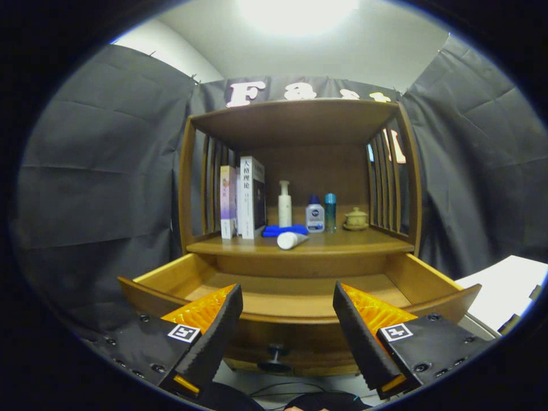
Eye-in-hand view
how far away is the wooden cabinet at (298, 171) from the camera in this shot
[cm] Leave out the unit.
67.9
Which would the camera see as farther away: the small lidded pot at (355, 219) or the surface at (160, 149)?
surface at (160, 149)
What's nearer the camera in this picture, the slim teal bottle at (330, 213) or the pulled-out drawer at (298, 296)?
pulled-out drawer
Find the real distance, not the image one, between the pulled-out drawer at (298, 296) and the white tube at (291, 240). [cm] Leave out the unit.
14.3
